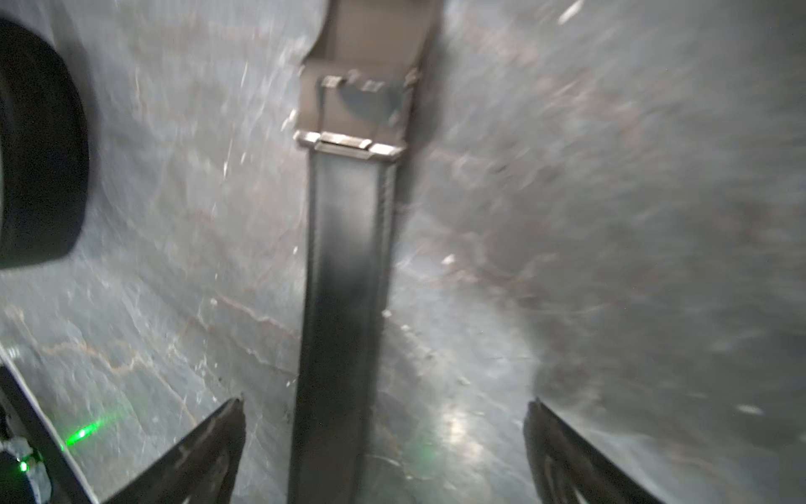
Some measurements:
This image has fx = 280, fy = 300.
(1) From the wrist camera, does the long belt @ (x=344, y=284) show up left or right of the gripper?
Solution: Left.
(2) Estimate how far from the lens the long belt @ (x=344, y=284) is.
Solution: 12.0 cm.
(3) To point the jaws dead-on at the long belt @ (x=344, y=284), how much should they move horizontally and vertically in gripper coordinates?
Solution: Left by 2.1 cm, up by 2.3 cm.
